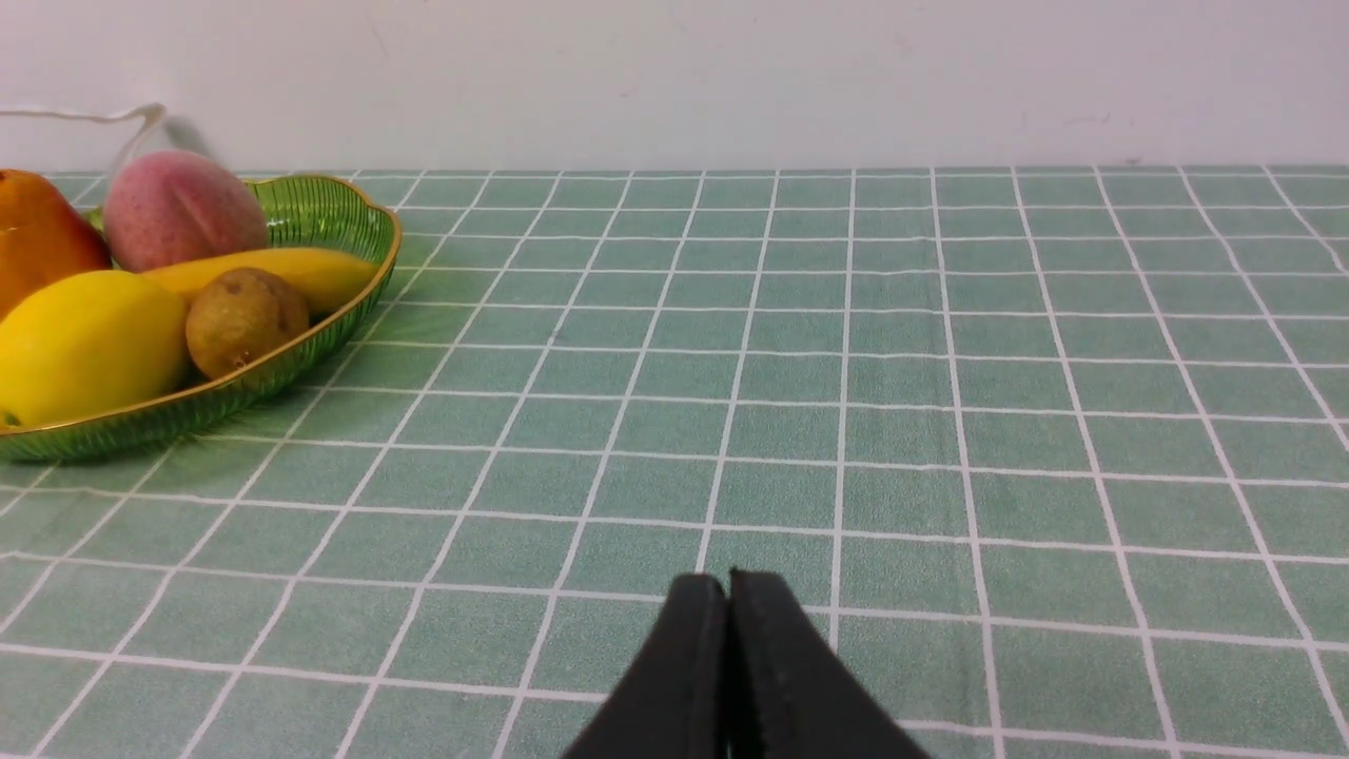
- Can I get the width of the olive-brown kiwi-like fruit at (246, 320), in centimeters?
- 5.2 centimeters
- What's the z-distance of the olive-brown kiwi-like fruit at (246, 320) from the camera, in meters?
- 0.420 meters
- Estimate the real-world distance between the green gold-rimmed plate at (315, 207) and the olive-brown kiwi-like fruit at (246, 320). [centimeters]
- 15.9 centimeters
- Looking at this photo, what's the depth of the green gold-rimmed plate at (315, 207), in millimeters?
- 557 millimeters
